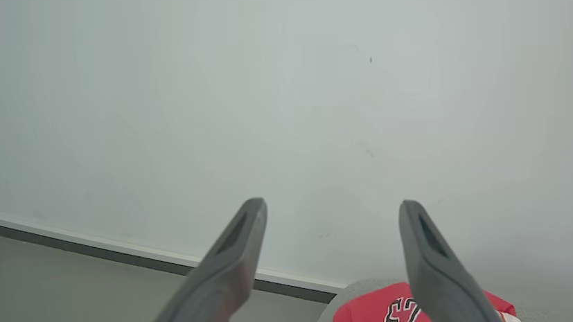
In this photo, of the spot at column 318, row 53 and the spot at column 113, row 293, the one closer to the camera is the spot at column 318, row 53.
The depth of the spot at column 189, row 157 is 728 millimetres.
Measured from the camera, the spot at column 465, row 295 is 68 millimetres away.
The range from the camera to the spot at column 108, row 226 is 884 millimetres.
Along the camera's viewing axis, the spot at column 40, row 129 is 799 millimetres out.
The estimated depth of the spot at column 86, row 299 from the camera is 827 millimetres.
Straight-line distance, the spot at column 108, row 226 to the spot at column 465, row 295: 950 millimetres.
